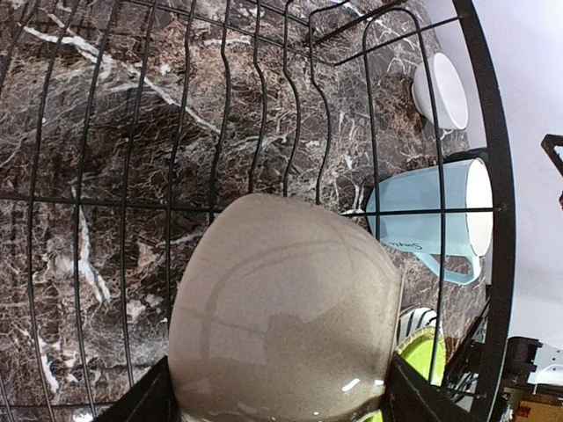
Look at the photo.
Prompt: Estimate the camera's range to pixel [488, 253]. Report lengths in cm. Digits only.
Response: 57.8

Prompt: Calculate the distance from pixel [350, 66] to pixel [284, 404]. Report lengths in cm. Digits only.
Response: 31.9

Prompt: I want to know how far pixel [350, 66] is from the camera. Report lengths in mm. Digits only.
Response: 295

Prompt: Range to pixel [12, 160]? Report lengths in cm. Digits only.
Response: 12.7

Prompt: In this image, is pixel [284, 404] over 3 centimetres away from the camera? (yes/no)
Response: yes

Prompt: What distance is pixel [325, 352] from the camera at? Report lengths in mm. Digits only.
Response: 71

